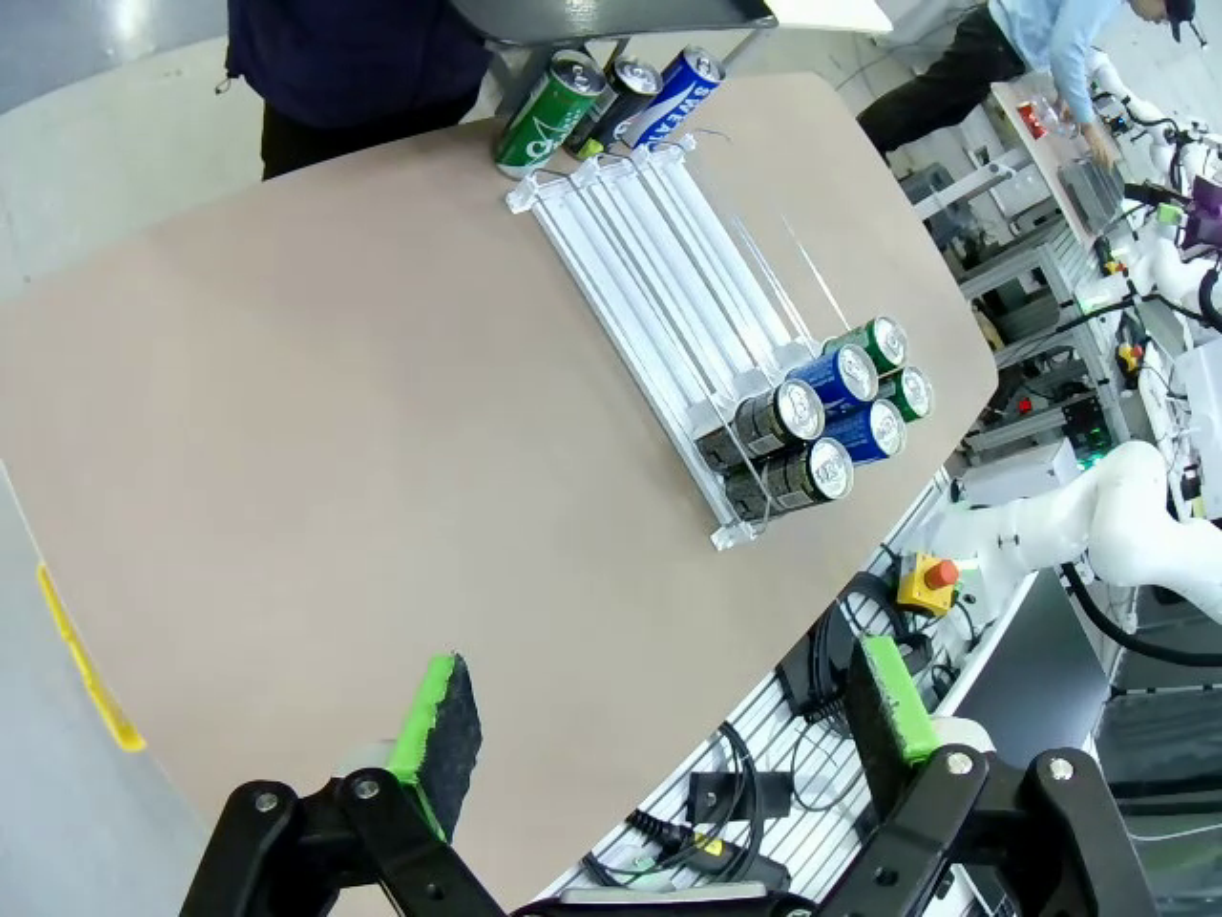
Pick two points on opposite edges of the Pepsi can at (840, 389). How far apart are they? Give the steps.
Physical size ~ 5.3 cm
Edge pixels: (823, 354), (850, 409)
Size in the image = sqrt((850 - 823)**2 + (409 - 354)**2) = 61 px
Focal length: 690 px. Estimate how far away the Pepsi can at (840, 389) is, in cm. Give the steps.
Depth = focal length * physical size / size in the image = 690 * 5.3 / 61 = 60.0 cm
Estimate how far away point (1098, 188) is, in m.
1.98
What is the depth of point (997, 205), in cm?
366.9
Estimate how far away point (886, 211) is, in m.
0.95
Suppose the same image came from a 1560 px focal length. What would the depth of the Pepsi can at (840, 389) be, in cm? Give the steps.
Depth = focal length * physical size / size in the image = 1560 * 5.3 / 61 = 135.5 cm
